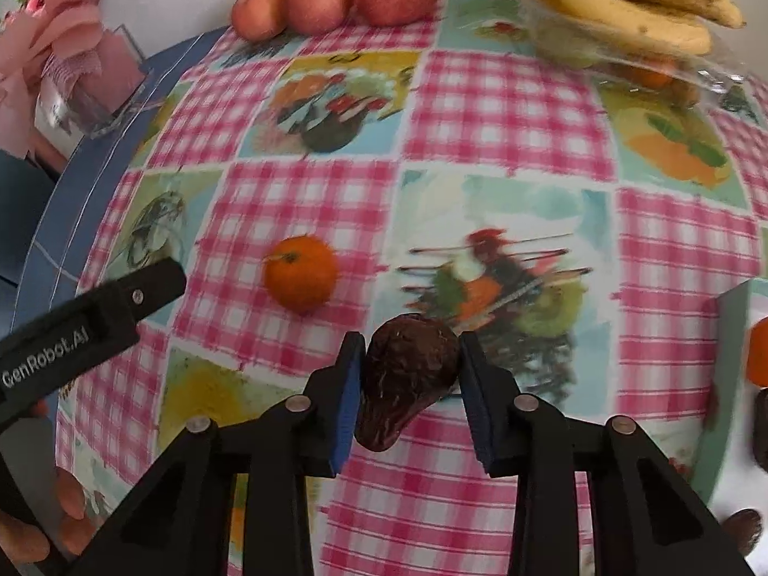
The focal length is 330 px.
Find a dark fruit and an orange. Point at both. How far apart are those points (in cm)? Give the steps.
Dark fruit: at (410, 369), depth ≈ 10.0 cm
Orange: at (301, 271), depth ≈ 14.0 cm
Gap across the image ≈ 5.5 cm
Depth gap = 14.0 - 10.0 = 4.0 cm
Distance = sqrt(gap across the image^2 + depth gap^2) = sqrt(5.5^2 + 4.0^2) = 6.8 cm
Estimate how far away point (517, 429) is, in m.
0.070
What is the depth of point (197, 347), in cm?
16.1
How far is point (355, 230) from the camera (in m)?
0.173
